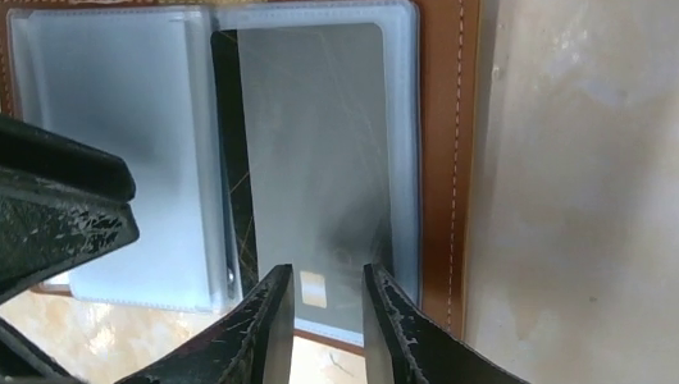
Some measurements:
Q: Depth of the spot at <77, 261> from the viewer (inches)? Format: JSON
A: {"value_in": 5.7}
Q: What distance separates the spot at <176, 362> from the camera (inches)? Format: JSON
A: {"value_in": 3.3}
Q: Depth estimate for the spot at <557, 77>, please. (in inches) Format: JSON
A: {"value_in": 4.8}
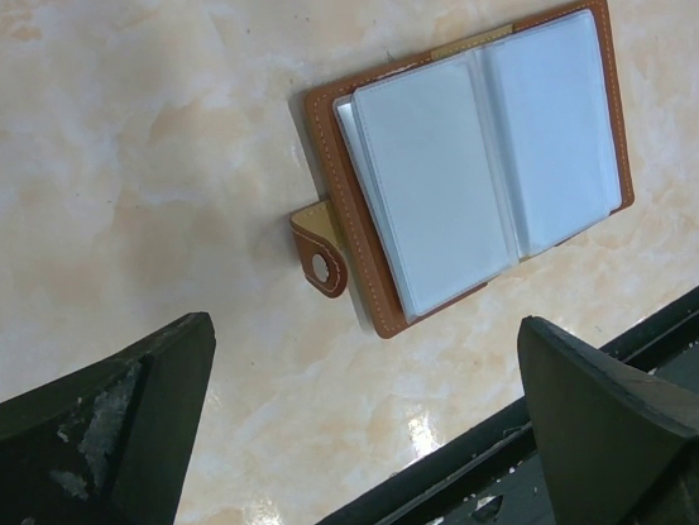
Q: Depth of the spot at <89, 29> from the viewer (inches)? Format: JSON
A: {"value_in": 6.7}
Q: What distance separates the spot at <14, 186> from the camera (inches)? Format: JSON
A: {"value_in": 6.7}
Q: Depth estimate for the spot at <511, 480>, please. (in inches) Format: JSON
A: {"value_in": 11.3}
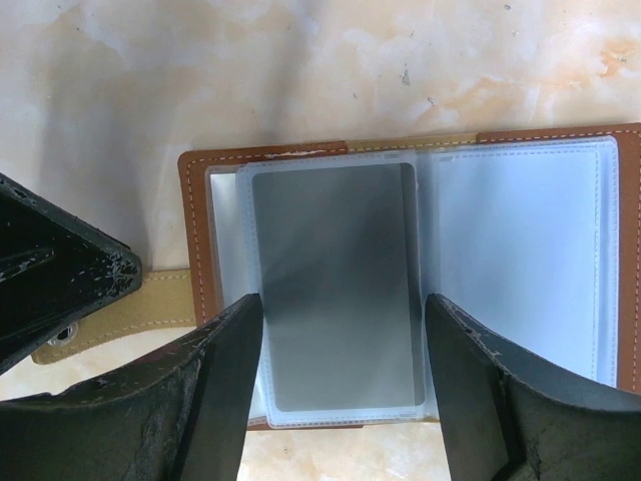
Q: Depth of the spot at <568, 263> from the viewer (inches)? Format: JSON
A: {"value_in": 5.7}
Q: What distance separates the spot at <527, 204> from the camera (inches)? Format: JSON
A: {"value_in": 5.6}
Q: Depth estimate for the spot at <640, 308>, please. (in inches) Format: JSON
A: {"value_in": 5.9}
